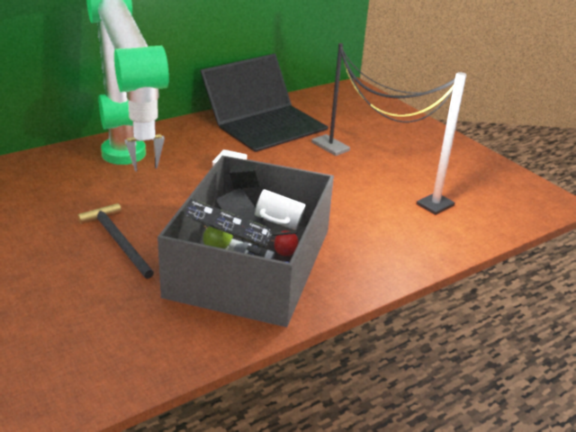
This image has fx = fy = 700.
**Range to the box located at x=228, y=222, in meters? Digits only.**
1.52

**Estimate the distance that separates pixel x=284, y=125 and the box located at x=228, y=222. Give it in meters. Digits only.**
0.91

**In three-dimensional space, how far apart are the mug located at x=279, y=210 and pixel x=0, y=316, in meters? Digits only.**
0.67

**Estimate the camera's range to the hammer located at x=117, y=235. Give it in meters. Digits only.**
1.76

